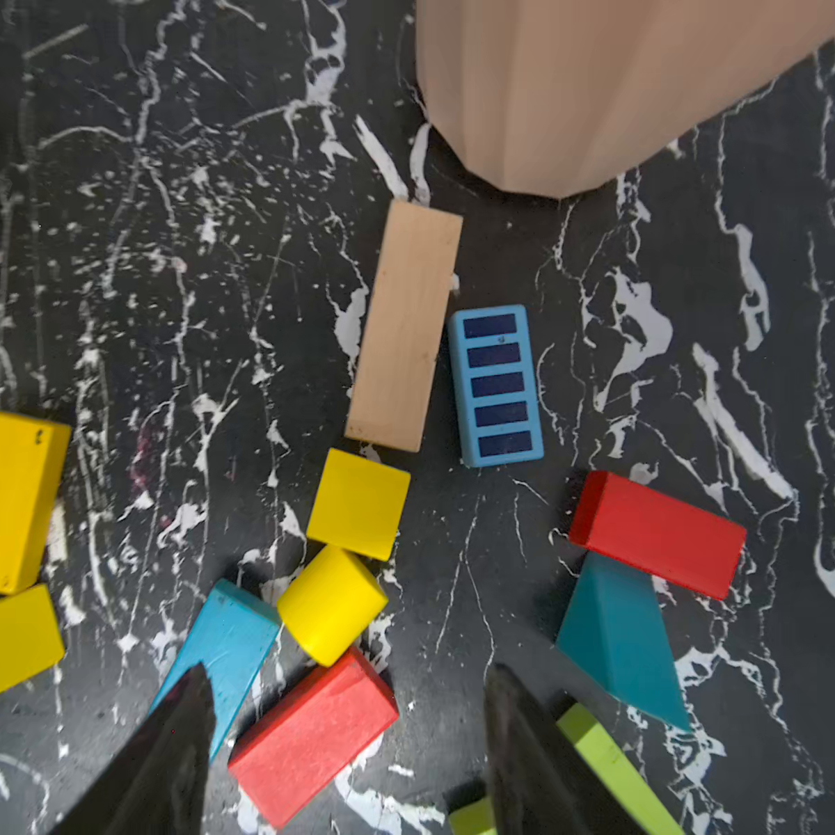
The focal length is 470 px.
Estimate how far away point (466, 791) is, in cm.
19.1
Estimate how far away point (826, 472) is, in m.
0.204
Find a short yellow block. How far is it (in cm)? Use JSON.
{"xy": [17, 447], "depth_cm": 17.3}
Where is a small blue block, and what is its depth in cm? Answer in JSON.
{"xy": [615, 639], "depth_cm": 17.0}
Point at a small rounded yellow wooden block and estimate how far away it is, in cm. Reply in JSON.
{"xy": [332, 601], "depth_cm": 16.4}
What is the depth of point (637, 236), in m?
0.204
